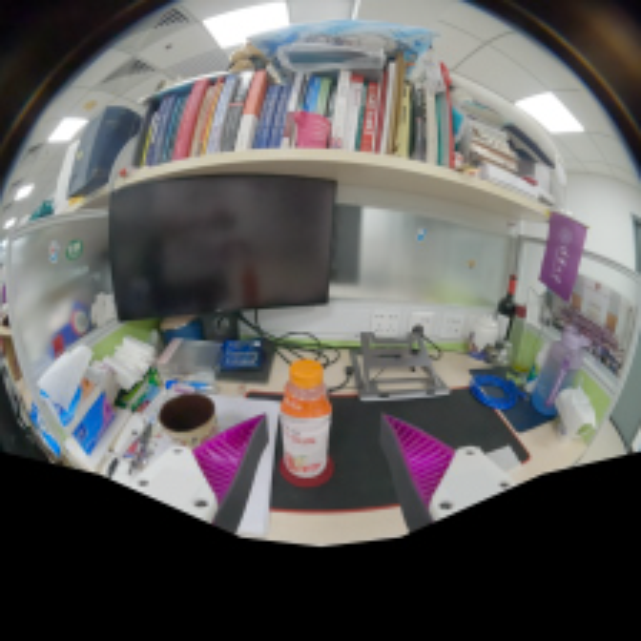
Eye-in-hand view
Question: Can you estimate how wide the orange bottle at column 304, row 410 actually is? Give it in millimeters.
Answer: 59 mm

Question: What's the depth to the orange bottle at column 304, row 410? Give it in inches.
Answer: 10.9 in

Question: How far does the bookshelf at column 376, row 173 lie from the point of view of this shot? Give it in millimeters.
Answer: 436 mm

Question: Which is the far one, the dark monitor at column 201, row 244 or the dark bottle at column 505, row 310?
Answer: the dark bottle

